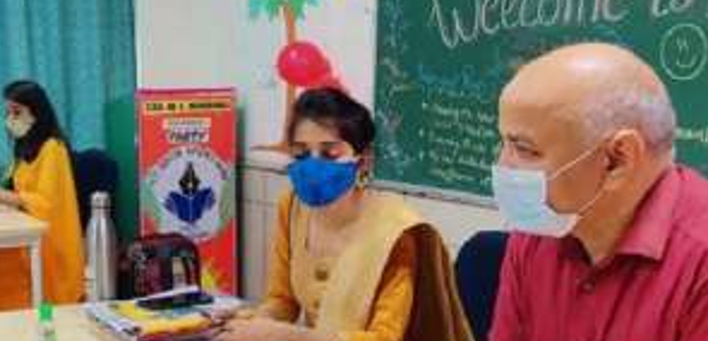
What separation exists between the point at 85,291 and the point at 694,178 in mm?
2827

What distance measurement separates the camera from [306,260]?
2.05 meters

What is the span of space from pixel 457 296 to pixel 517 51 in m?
1.16

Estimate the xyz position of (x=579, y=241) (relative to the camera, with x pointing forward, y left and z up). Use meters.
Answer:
(1.34, -0.34, -0.11)

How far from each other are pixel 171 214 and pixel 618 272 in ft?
9.91

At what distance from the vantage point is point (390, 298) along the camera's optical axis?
1.85 meters

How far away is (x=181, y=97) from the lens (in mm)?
3968

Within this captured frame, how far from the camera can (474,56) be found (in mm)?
2963

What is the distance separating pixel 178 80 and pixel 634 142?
3.80 metres

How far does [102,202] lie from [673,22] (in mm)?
1697

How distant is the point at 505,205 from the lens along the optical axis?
1.29 metres

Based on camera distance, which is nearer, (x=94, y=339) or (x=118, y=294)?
(x=94, y=339)

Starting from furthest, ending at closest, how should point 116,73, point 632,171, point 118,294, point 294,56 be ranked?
point 116,73 → point 294,56 → point 118,294 → point 632,171

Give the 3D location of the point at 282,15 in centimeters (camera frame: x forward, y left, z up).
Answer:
(396, 37, 78)

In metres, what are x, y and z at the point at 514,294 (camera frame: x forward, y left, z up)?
(1.42, -0.26, -0.21)

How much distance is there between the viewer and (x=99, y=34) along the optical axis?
169 inches

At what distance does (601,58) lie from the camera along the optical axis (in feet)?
3.97

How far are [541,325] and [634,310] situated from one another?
19cm

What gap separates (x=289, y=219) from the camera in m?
2.11

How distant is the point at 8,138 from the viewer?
159 inches

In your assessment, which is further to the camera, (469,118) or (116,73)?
(116,73)

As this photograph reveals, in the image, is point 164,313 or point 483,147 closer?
point 164,313

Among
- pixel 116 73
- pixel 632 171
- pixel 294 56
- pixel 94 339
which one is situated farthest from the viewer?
pixel 116 73
